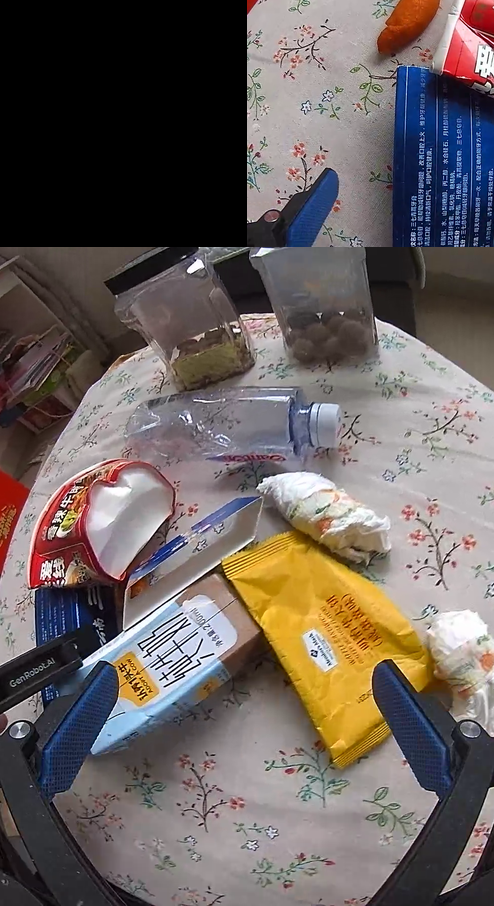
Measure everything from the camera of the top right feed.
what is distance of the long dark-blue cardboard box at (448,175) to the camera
About 92 millimetres.
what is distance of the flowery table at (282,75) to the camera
About 164 millimetres.
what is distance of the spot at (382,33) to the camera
About 137 millimetres.
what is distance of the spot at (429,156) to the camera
About 95 millimetres.
